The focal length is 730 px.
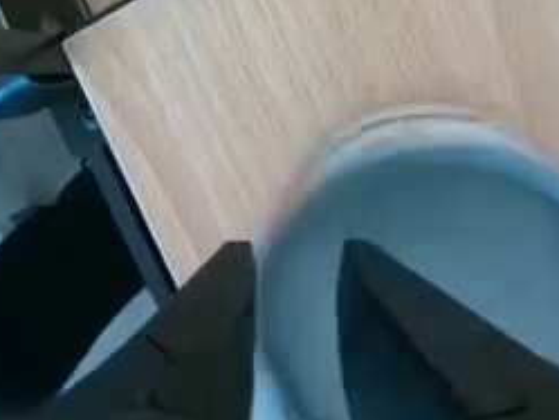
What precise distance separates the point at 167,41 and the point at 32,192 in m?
0.903

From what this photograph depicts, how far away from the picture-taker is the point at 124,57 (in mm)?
159

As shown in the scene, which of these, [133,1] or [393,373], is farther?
[133,1]

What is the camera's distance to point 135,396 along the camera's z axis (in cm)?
6.1

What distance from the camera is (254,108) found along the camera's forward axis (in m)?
0.156

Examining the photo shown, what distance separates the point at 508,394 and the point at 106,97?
12.0 centimetres

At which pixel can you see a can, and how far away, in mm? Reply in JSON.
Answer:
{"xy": [512, 302], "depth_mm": 150}

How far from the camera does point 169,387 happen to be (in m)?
0.063

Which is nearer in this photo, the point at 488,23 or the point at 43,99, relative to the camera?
the point at 488,23

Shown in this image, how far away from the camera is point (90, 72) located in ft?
0.528

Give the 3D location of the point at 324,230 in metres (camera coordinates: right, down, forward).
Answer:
(0.009, 0.004, 0.153)

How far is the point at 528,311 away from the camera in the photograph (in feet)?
0.494

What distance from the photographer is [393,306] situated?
83 mm

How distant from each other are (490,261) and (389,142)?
0.101 feet

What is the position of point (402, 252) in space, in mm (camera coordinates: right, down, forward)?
(24, 8, 151)

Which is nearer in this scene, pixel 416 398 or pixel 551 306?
pixel 416 398

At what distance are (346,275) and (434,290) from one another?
12 millimetres

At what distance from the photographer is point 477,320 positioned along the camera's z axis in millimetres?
81
